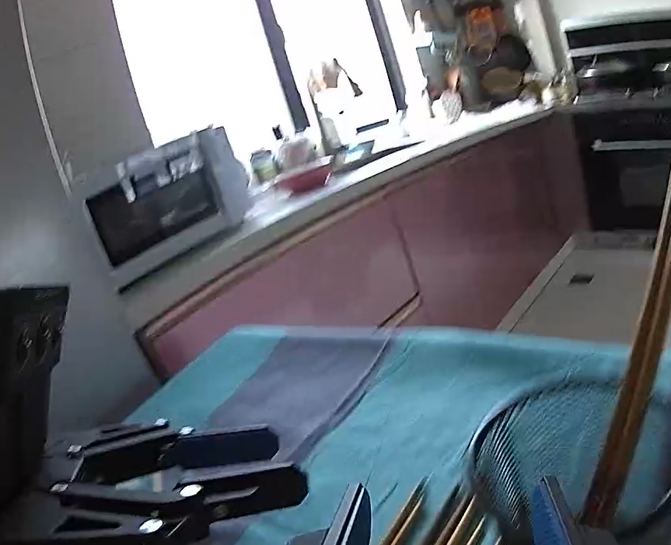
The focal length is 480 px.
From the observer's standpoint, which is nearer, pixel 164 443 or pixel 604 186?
pixel 164 443

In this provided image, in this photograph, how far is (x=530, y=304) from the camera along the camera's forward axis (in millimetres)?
1907

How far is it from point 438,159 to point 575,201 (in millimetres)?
1165

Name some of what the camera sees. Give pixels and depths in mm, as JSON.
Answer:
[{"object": "holder", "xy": [585, 454], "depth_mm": 175}]

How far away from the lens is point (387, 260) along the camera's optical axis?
1232 millimetres

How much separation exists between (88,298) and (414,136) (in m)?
1.662

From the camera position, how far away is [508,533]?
14.7 centimetres

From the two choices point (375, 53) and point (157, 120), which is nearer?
point (157, 120)

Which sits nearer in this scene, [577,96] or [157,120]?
[157,120]

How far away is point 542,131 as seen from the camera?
209.3cm

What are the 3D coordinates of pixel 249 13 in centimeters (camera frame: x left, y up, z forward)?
(40.6, 106.8, 174.3)

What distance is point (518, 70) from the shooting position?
2.519 m

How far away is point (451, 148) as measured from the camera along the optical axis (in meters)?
1.469

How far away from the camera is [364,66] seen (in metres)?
2.241

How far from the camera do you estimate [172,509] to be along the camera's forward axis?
14.6 centimetres

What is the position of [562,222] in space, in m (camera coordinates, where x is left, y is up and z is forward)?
(-1.117, 0.288, 2.216)

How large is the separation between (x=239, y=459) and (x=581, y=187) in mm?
2358

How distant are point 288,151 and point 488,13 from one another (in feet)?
5.603
